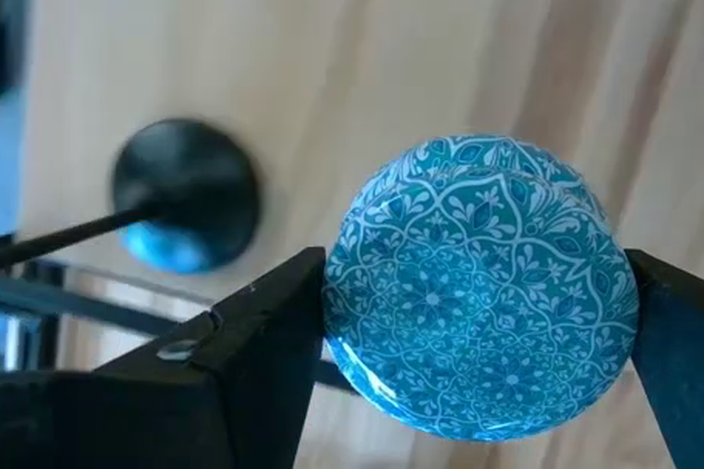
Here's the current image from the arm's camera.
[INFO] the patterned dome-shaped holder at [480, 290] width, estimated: 5.9 cm.
